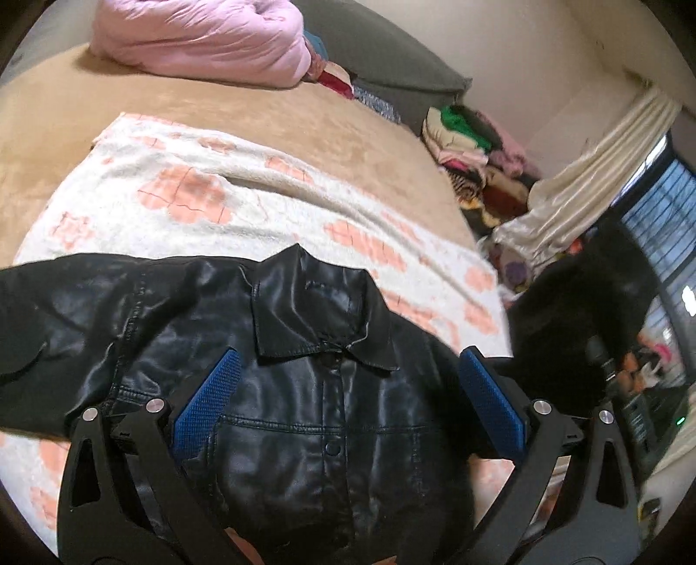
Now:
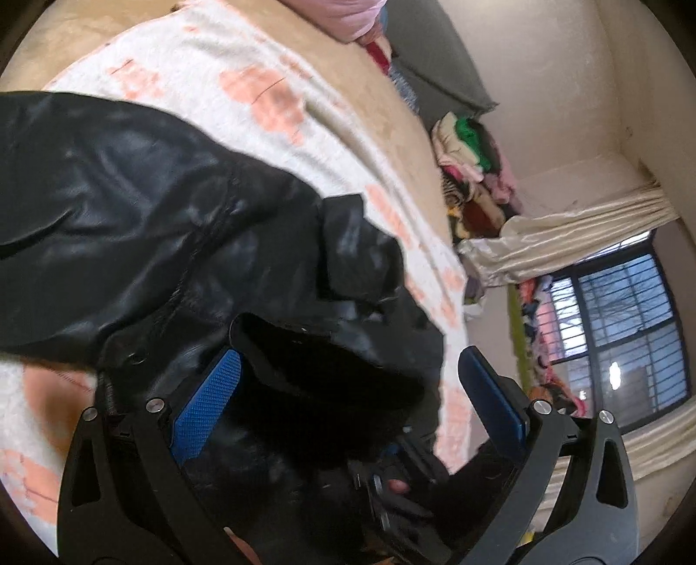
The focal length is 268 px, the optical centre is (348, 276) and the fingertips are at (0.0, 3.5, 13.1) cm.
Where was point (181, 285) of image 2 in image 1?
[116, 382]
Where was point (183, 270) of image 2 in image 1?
[114, 372]
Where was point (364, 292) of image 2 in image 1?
[315, 345]
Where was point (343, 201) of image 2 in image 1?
[275, 259]
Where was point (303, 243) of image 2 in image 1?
[231, 317]
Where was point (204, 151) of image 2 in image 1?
[118, 274]
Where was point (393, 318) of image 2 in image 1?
[378, 358]
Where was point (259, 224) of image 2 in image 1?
[180, 316]
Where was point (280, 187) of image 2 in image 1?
[190, 278]
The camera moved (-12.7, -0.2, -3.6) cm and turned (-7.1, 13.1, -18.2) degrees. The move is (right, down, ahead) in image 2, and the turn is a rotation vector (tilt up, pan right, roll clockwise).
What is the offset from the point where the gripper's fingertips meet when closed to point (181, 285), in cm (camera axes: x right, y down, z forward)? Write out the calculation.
In image 1: (116, 382)
Lens distortion: too large to triangulate
Depth by eye ≈ 13.6 cm
Right of the camera ≈ -9.8 cm
Down from the camera ≈ 0.5 cm
From the fingertips = (right, down, depth) − fingertips = (-9.8, 0.5, 13.6) − (0.0, 3.5, 13.1) = (-9.8, -3.0, 0.5) cm
Between the fingers? no
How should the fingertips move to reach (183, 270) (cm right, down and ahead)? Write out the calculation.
In image 1: (114, 372)
Lens distortion: too large to triangulate
Depth by eye ≈ 13.7 cm
Right of the camera ≈ -9.7 cm
Down from the camera ≈ -0.3 cm
From the fingertips = (right, down, depth) − fingertips = (-9.7, -0.3, 13.7) − (0.0, 3.5, 13.1) = (-9.7, -3.8, 0.6) cm
Between the fingers? no
